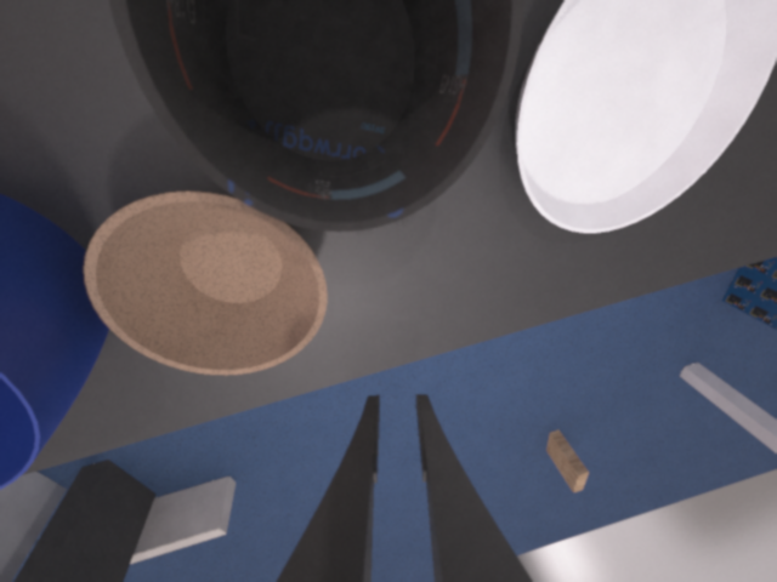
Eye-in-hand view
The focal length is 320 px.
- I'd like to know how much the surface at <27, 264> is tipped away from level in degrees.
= 84
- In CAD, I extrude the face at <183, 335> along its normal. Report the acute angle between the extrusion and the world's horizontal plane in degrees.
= 31
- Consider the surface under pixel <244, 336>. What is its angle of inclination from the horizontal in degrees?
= 58
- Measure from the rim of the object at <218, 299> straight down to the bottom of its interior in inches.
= 1.3
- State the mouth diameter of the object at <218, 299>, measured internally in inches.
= 3.5
